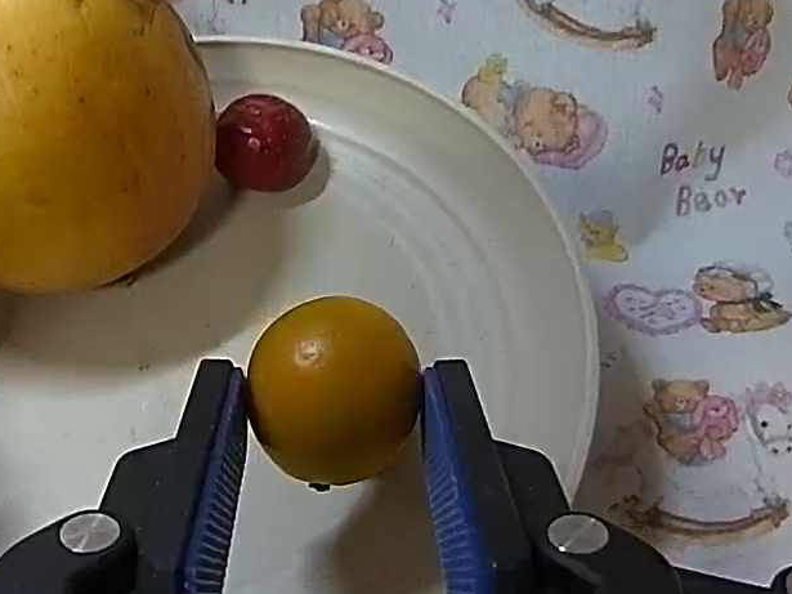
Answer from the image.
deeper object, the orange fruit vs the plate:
The plate.
